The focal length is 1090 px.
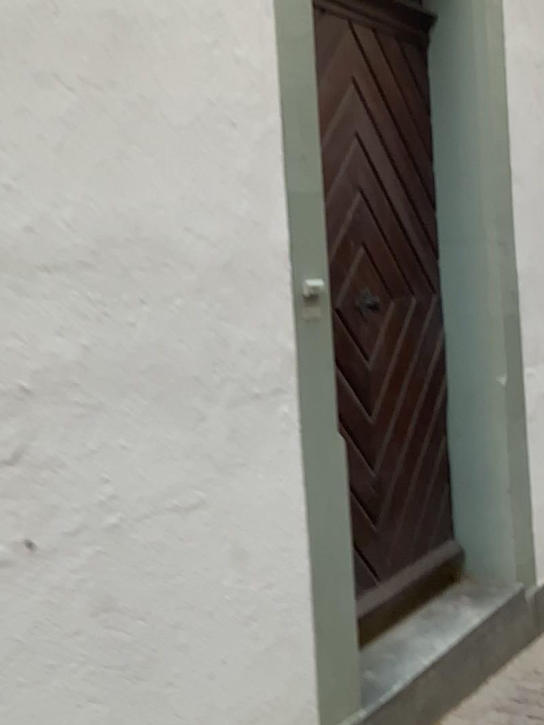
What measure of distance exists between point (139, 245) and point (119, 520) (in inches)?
23.3

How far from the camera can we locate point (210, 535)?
265cm

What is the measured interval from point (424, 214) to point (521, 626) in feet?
5.35

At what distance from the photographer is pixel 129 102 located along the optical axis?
2.38 metres

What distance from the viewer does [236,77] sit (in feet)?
8.97

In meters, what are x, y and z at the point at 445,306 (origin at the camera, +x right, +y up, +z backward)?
(0.69, 0.22, -4.35)

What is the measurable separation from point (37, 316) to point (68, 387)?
0.54ft

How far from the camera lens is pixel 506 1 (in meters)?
4.33

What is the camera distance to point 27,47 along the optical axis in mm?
2119

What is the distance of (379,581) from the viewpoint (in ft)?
12.8

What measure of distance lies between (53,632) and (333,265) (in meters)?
1.80

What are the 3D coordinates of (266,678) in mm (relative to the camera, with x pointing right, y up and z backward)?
(-10, -793, -2845)

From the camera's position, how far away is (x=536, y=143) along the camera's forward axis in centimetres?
460

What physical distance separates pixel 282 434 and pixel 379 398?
1069 mm

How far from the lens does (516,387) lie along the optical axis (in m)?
4.40

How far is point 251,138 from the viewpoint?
279 centimetres

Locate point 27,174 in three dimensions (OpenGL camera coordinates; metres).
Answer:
(-0.47, 0.36, -2.13)

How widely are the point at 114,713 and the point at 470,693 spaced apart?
5.53ft
